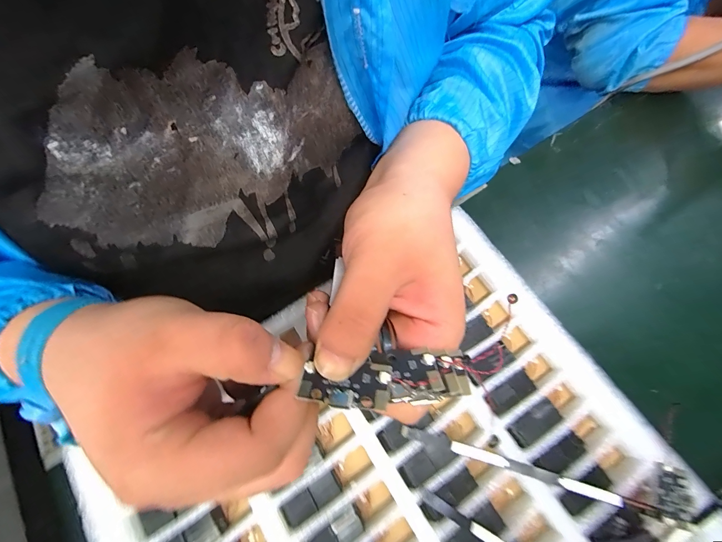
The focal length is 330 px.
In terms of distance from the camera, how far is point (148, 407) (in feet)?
0.40

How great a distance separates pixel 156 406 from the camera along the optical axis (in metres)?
0.12

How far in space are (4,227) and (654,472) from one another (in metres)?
0.43

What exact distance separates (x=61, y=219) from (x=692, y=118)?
0.73 metres

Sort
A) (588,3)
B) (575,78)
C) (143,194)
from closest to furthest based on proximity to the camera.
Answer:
(143,194) < (588,3) < (575,78)

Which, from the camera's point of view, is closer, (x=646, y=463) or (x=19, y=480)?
(x=646, y=463)

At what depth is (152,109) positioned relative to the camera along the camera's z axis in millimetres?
154

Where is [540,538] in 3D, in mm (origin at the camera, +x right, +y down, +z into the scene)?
(118, 177, 216)

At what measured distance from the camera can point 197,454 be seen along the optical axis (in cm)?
11.2

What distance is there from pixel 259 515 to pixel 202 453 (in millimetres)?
130

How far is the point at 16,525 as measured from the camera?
247 millimetres

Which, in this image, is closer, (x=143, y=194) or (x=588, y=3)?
(x=143, y=194)

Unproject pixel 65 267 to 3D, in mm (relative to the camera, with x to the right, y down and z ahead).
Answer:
(-179, -2, 198)

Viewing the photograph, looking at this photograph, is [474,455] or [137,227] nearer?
[137,227]

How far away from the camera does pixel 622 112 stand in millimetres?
466

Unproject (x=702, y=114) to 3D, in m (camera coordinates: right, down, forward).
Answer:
(0.495, -0.227, 0.474)

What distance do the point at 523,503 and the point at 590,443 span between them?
0.215 ft

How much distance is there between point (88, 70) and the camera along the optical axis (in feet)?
0.43

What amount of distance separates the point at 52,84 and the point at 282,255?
0.499ft

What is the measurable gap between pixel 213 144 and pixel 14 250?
0.13 metres

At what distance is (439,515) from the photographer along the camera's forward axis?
8.21 inches

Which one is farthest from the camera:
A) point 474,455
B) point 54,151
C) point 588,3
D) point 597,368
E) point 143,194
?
point 588,3

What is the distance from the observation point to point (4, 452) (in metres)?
0.27
